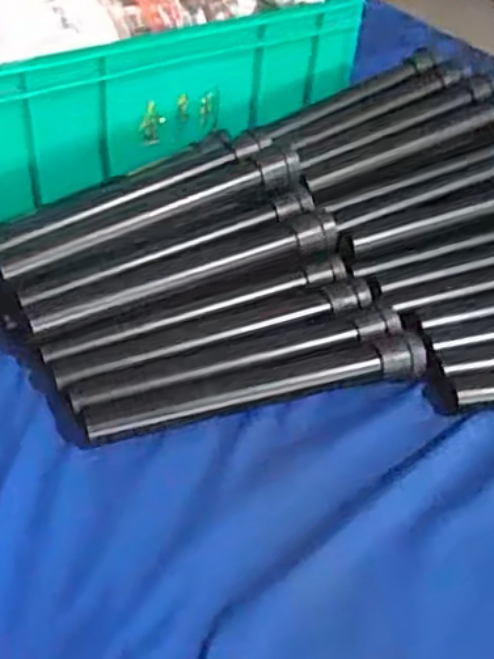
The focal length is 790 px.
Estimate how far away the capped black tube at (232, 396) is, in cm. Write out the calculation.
Edge pixels: (80, 422), (425, 350)
True size ≈ 24.3 cm
Apparent size = sqrt((425 - 80)^2 + (422 - 350)^2) = 352 px
Distance from the camera = focal length * true size / apparent size = 790 * 24.3 / 352 = 54.5 cm
